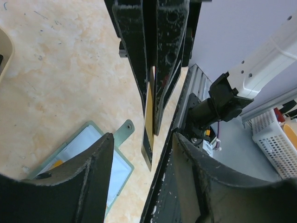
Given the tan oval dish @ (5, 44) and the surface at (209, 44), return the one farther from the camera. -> the surface at (209, 44)
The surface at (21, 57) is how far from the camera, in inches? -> 11.0 inches
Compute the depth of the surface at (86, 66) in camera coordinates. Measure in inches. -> 14.4 inches
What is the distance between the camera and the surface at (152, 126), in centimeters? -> 19.6 centimeters
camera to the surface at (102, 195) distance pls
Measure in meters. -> 0.105 meters
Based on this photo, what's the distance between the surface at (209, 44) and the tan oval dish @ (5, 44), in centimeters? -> 64.8 centimeters
